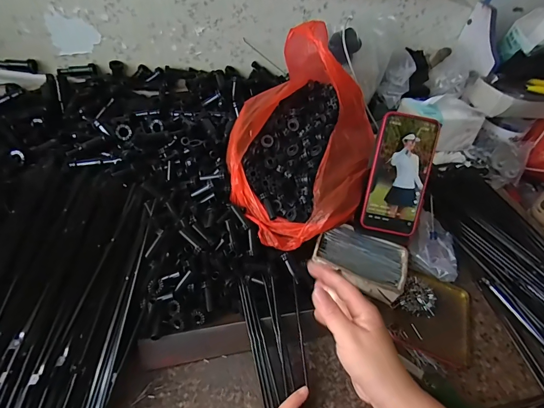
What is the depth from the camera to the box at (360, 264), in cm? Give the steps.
Opposite edges: (317, 239), (406, 281)
True size parallel to the image plane ≈ 14.2 cm
Apparent size = √((406 - 317)² + (281 - 239)²) = 98 px
Focal length ≈ 330 px
Depth = focal length × true size / apparent size = 330 × 14.2 / 98 = 47.8 cm
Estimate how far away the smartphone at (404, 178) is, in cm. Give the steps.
Opposite edges: (412, 114), (385, 233)
True size parallel to the image plane ≈ 17.0 cm
Apparent size = √((412 - 385)² + (233 - 114)²) = 122 px
Depth = focal length × true size / apparent size = 330 × 17.0 / 122 = 46.0 cm
